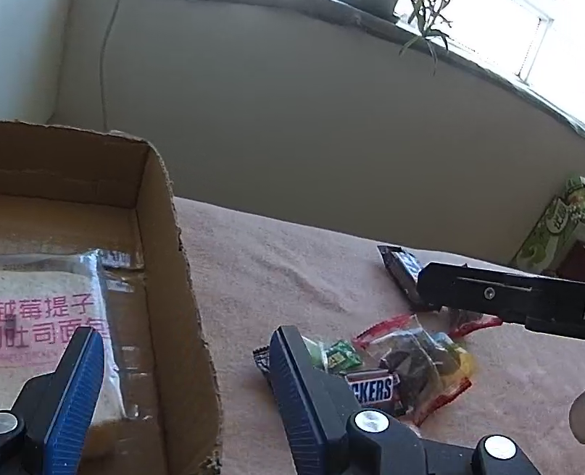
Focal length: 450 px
Straight-line distance, the open brown cardboard box located at [189, 314] to the spot at pixel [299, 202]: 705 millimetres.
The camera is separated from the open brown cardboard box located at [189, 314] by 209 millimetres.
From the viewpoint of this photo, the spot at pixel [12, 75] is 442 millimetres away.
The spot at pixel [54, 55] and the spot at pixel [12, 75] sit about 193 millimetres from each other.
